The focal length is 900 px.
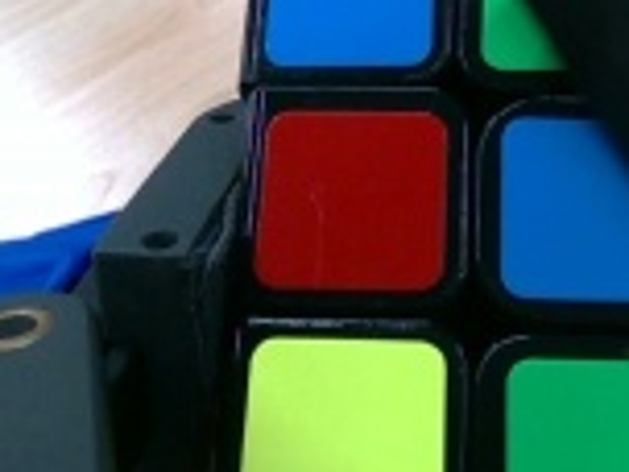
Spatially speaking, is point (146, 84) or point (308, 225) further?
point (146, 84)

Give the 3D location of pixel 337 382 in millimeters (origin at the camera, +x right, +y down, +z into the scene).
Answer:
(2, 12, 76)

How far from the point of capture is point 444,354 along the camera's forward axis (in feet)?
0.246

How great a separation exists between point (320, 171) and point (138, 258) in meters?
0.017

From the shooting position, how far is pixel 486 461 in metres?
0.072

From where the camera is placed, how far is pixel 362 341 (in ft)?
0.252

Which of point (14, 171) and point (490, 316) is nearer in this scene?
point (490, 316)

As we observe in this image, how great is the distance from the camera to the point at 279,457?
0.249 ft

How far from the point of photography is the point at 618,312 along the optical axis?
0.238ft

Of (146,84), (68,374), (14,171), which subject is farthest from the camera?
(146,84)

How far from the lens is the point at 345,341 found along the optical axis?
0.077m

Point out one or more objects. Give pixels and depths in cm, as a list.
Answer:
- cube [581,465]: 7.1 cm

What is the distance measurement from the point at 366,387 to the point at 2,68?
12.44 inches

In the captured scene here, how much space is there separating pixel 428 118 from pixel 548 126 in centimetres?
1.1

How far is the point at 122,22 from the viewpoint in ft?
1.201

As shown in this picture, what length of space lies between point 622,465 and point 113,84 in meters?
0.291

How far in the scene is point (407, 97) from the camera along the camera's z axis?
0.081 m

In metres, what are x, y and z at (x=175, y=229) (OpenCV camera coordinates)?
(-0.011, -0.001, 0.078)
